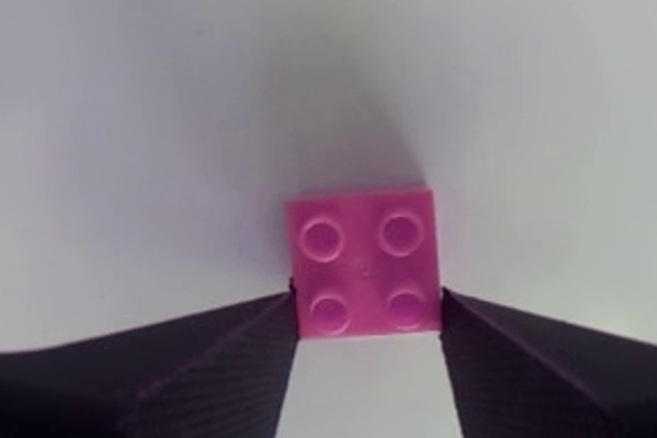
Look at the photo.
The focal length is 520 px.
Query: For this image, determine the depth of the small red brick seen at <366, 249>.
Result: 11.6 cm
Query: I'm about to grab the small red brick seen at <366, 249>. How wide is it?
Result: 3.3 cm
